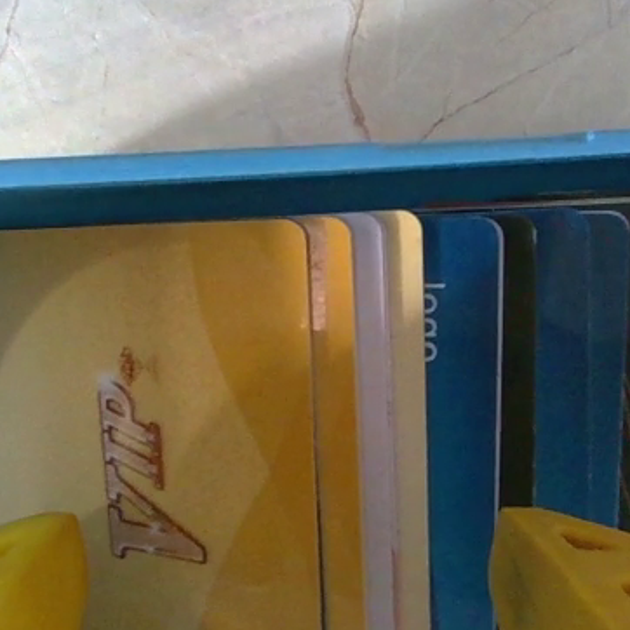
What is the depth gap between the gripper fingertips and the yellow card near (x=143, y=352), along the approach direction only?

19 millimetres ahead.

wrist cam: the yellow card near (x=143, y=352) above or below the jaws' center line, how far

Estimate: 20 millimetres up.

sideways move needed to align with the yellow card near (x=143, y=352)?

Around 21 millimetres to the left.

